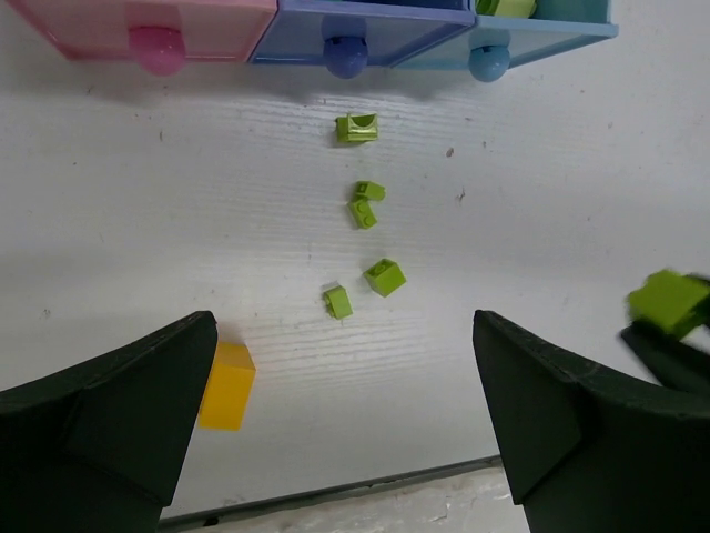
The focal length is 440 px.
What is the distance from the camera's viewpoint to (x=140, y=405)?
10.0 cm

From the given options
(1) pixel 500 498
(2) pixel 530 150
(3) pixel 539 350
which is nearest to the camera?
(3) pixel 539 350

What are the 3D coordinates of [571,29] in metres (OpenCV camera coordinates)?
(0.088, -0.100, 0.176)

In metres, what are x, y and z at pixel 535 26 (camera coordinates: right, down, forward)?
(0.070, -0.097, 0.169)

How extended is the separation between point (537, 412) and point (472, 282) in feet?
0.600

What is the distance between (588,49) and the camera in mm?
275

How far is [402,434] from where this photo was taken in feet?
0.915

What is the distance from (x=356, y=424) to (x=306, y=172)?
0.152 m

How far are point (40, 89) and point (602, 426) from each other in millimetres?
224

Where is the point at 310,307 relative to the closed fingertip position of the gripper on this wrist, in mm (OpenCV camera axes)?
(-21, 3, 89)

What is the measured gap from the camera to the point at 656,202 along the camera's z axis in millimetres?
326

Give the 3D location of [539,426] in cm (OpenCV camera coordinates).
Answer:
(4.1, 3.5, 9.7)

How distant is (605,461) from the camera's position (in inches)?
2.80

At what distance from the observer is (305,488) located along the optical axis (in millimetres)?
260

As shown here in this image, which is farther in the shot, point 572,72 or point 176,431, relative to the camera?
point 572,72

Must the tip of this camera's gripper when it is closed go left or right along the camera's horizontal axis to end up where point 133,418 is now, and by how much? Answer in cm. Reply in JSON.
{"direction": "left", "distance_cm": 4.5}

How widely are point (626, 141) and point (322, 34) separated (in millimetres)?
243

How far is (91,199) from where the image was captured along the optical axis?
19.0 centimetres

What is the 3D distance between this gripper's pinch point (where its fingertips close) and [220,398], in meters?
0.086

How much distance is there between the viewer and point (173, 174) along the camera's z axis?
0.201m

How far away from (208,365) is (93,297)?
0.090 m

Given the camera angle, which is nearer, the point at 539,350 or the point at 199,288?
the point at 539,350

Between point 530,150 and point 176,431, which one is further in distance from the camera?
point 530,150

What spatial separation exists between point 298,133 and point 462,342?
16.4cm

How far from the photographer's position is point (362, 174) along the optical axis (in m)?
0.235

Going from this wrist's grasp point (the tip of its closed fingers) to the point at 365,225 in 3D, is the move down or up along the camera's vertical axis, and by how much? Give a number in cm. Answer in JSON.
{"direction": "up", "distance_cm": 4.1}

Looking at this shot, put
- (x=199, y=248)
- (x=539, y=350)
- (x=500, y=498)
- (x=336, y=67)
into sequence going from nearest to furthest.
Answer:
1. (x=539, y=350)
2. (x=336, y=67)
3. (x=199, y=248)
4. (x=500, y=498)
